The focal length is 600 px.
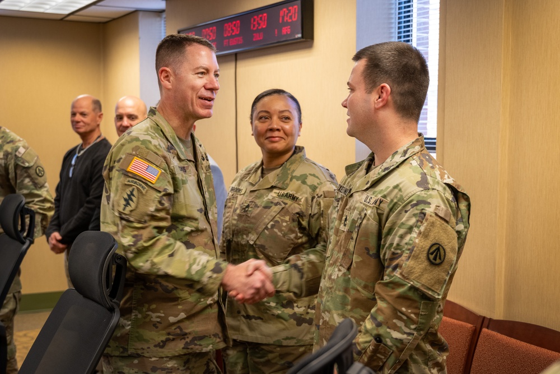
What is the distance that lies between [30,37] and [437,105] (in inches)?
194

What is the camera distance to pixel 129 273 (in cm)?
203

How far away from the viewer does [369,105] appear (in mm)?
1775

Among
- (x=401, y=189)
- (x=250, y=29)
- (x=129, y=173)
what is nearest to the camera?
(x=401, y=189)

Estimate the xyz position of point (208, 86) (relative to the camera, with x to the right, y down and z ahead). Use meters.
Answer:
(-0.27, -0.38, 2.23)

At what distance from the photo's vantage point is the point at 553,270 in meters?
2.37

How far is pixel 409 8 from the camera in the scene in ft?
11.1

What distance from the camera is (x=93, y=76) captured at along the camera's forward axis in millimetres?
6742

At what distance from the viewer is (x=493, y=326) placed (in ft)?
8.36

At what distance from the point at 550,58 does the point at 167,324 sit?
1.76 meters

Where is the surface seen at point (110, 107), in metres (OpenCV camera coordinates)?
(-1.89, -0.89, 6.66)

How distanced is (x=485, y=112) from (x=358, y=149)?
38.6 inches

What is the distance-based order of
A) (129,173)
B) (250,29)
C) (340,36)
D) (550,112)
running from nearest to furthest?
1. (129,173)
2. (550,112)
3. (340,36)
4. (250,29)

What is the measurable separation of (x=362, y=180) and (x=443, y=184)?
9.8 inches

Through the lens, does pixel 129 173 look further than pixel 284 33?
No

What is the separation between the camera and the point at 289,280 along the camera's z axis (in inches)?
85.0

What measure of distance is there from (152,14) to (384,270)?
4992 millimetres

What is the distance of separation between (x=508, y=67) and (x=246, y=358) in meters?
1.64

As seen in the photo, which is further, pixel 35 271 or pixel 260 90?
pixel 35 271

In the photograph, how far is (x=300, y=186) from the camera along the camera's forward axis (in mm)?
2500

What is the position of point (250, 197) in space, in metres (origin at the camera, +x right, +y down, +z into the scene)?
(-0.13, 0.04, 2.60)

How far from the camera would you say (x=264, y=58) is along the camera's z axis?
425 cm

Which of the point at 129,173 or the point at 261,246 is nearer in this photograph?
the point at 129,173
